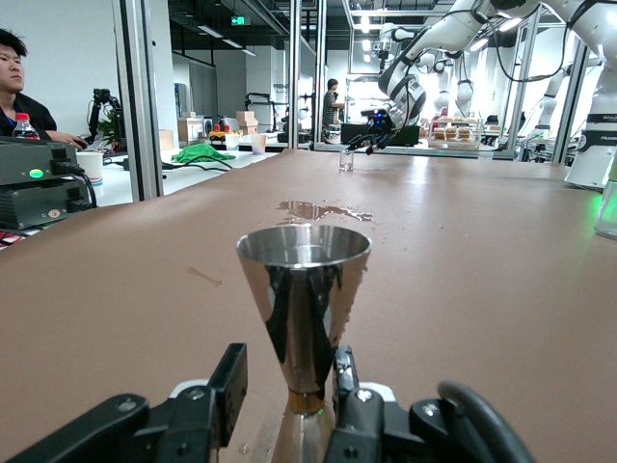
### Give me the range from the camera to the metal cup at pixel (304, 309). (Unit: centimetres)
11.6

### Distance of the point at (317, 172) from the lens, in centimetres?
113.1

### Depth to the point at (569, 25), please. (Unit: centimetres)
93.4

